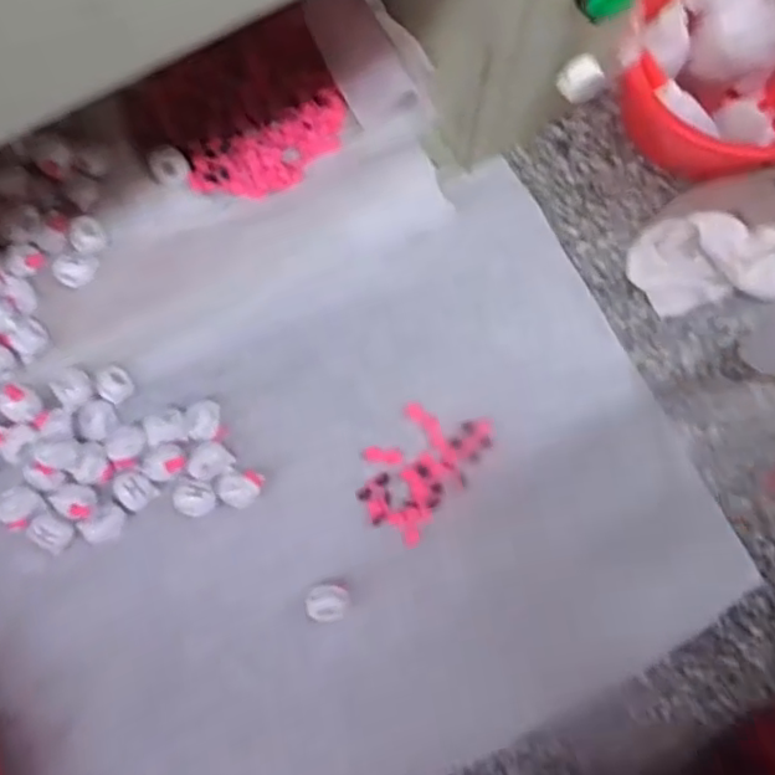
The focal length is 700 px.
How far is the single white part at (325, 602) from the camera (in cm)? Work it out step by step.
Endpoints: (304, 602), (351, 602)
Real size ≈ 2.8 cm
Size in pixels = 351 - 304 = 47 px
Depth = focal length * real size / size in pixels = 700 * 2.8 / 47 = 41.7 cm
